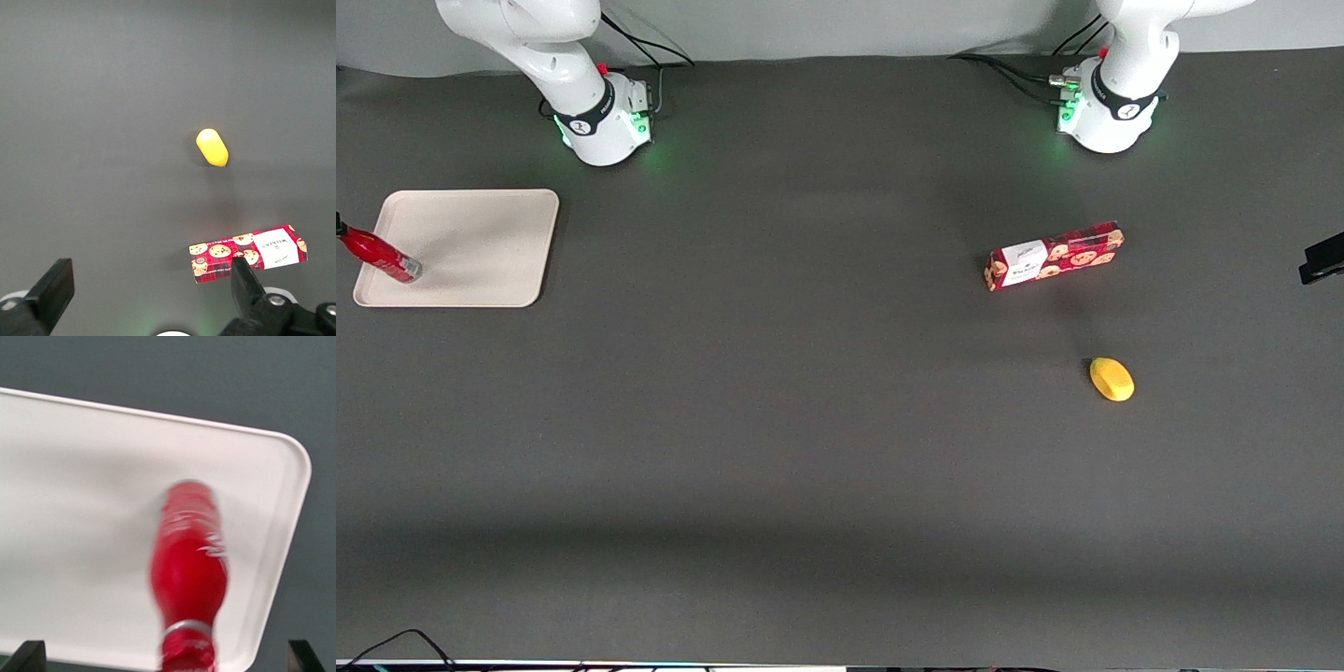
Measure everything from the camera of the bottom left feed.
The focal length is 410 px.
Operator: In this image, is point 235,456 over 20 cm away from the camera?
Robot: yes
Operator: Does the bottle near 188,560 lie beyond 10 cm of the camera?
Robot: yes
Operator: what depth is the tray near 4,519 at
Reply in plain English.
Robot: That's 33.9 cm.
Operator: For point 6,578 and point 154,428, whose distance to the camera is larger? Reply in plain English.
Robot: Point 6,578, it's more distant.
Operator: Say the depth of point 107,515. Reply in plain English.
Robot: Around 33.7 cm.
Operator: How far is point 141,442 from me, looking through this camera? Reply in plain English.
Robot: It's about 31.4 cm away.
